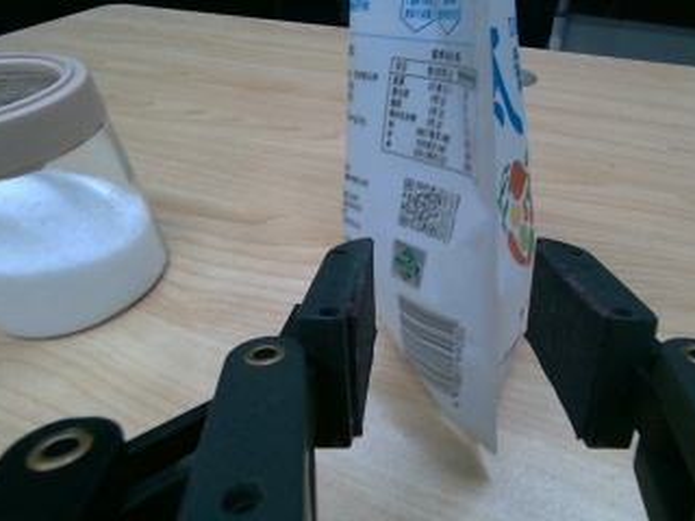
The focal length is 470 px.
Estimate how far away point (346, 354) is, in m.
0.075
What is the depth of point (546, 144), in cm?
32.1
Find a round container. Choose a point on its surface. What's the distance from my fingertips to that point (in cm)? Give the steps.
Where the fingertips would meet: pixel (451, 288), depth ≈ 11.2 cm
Round container: pixel (57, 244), depth ≈ 17.7 cm
Forward = object depth - fingertip depth = 17.7 - 11.2 = 6.5 cm
Right of the fingertips ≈ -14.3 cm
Down from the fingertips ≈ -1.3 cm
Straight-line distance = √(forward² + right² + down²) = √(6.5² + (-14.3)² + (-1.3)²) = 15.8 cm
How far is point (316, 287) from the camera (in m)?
0.085
